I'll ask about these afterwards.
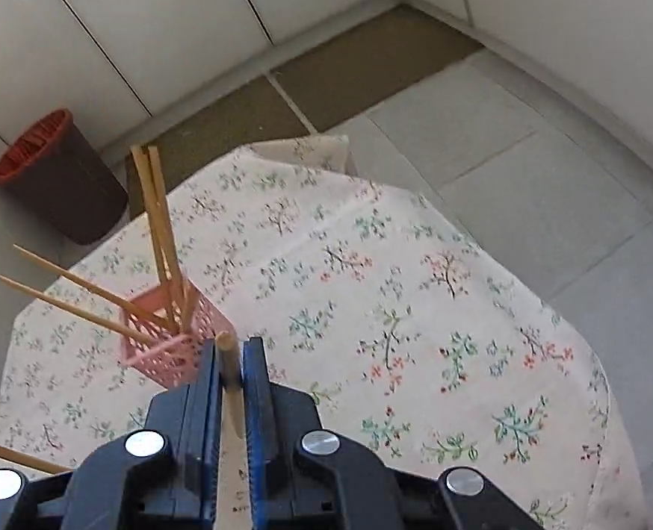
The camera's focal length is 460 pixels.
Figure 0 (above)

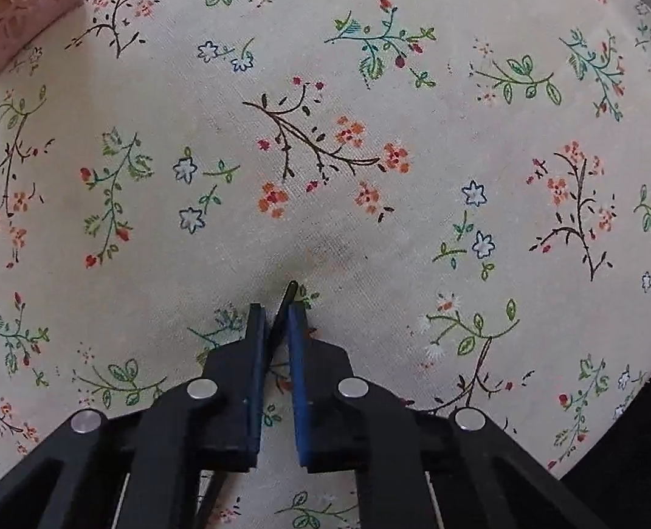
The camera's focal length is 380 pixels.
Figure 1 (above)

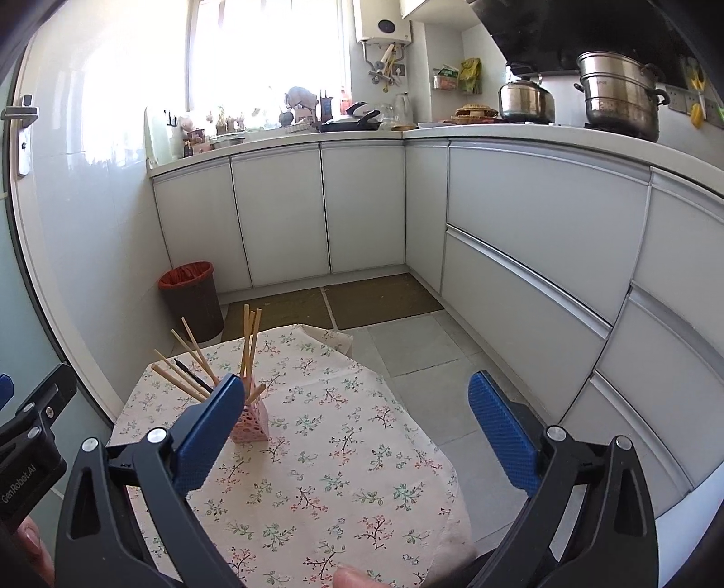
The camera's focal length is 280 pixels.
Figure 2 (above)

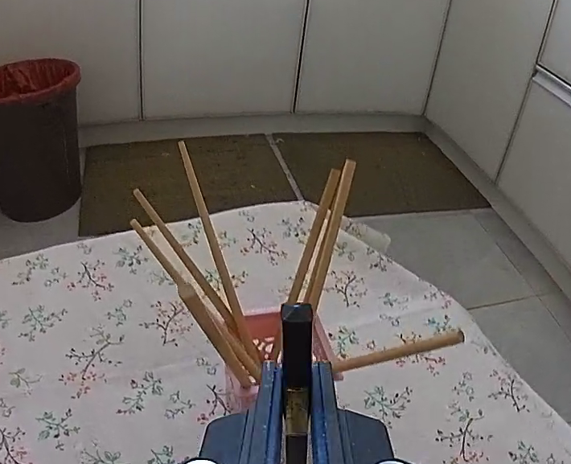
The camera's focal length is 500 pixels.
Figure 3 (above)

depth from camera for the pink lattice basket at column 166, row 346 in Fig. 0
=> 35.8 cm
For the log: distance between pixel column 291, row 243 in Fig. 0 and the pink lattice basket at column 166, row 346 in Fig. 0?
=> 20.4 cm
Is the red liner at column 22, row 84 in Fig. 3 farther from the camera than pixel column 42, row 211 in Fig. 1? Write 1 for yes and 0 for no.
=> 1
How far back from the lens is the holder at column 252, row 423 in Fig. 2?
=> 40.8 cm
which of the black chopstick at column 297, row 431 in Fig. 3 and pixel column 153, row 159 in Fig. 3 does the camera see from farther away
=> pixel column 153, row 159 in Fig. 3
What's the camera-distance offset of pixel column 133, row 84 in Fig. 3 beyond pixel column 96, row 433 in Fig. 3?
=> 78.3 cm
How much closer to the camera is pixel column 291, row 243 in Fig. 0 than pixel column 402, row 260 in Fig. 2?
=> 97.9 cm
